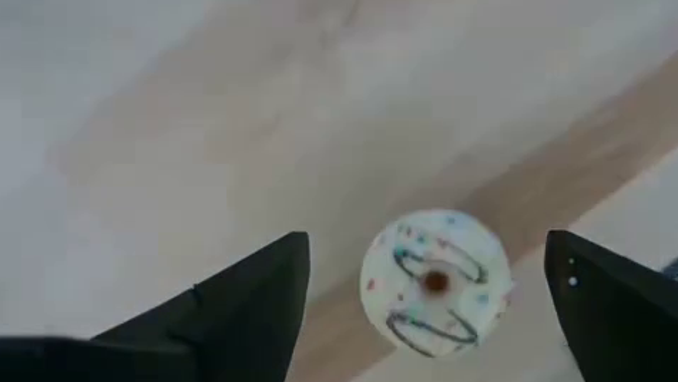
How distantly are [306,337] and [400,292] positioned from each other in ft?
0.152

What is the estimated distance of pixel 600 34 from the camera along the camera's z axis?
15.4cm

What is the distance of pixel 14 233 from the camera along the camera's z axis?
0.177 m

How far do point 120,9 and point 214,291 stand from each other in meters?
0.131

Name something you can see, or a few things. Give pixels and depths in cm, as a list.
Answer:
- white donut (435, 282): 14.5 cm

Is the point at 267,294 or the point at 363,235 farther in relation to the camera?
the point at 363,235

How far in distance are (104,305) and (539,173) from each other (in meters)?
0.165

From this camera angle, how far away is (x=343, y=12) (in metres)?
0.160

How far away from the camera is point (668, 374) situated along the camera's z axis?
2.48 inches

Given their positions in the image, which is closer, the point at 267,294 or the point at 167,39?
the point at 267,294

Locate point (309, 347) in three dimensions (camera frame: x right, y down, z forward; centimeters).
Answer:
(-1.0, 5.7, 17.4)

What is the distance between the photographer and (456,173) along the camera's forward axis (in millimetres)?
163

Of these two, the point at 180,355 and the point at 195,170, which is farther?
the point at 195,170

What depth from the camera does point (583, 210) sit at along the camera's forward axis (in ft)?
0.529

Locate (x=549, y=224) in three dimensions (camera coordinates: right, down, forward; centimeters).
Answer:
(7.7, 1.2, 16.3)

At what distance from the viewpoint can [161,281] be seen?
175mm

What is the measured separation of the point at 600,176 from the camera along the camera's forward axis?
0.524 feet

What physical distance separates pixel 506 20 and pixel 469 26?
0.013 meters
